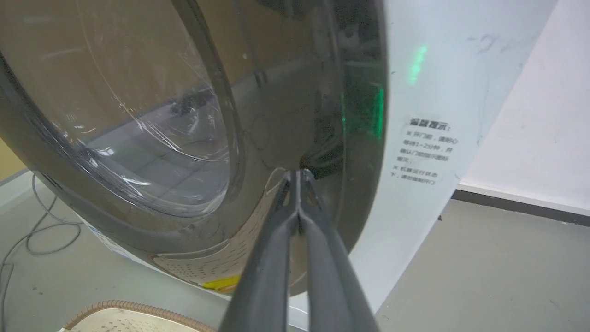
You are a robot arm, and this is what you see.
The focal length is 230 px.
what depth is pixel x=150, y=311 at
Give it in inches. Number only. 14.0
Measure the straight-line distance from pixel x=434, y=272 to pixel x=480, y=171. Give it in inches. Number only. 13.7
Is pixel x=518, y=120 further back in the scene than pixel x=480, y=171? no
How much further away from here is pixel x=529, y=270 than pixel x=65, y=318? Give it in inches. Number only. 4.7
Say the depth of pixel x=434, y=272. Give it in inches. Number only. 22.7
